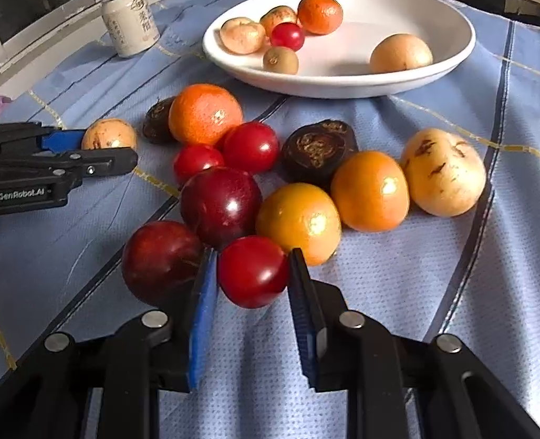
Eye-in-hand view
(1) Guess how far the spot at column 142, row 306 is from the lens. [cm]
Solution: 15
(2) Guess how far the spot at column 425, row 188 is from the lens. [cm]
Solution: 14
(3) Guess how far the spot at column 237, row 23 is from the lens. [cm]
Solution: 26
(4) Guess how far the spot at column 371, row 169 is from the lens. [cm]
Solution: 14
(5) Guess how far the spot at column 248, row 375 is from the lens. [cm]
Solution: 13
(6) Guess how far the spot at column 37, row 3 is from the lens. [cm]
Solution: 86
